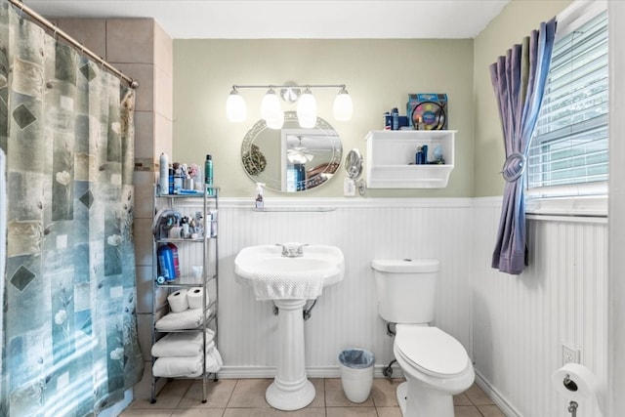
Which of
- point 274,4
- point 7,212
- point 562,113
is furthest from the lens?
point 274,4

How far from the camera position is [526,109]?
1407mm

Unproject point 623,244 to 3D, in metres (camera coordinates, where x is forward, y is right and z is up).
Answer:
(0.31, 0.31, -0.04)

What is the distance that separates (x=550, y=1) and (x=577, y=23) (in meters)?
0.21

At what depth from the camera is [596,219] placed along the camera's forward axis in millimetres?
1157

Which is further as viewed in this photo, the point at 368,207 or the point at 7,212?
the point at 368,207

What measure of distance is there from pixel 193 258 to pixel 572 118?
215cm

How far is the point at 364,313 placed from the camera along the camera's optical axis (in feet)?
6.77

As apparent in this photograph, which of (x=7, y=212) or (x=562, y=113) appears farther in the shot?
(x=562, y=113)

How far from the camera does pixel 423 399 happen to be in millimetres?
1479

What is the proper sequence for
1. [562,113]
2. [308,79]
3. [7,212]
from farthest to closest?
[308,79] > [562,113] > [7,212]

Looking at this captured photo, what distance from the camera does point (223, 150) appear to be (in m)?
2.07

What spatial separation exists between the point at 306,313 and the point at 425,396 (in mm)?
831

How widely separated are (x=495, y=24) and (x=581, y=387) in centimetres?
186

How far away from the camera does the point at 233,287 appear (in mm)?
2061

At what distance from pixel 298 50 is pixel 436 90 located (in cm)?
95

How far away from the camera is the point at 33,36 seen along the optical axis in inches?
46.4

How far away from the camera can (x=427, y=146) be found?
6.55 ft

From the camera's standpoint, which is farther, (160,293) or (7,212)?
(160,293)

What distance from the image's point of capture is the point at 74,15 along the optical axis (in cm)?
183

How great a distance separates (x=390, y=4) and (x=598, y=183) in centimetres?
134

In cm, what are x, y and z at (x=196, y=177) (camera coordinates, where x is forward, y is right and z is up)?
(191, -71, 19)

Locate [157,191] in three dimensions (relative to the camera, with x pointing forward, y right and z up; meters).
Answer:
(1.81, -0.90, 0.10)
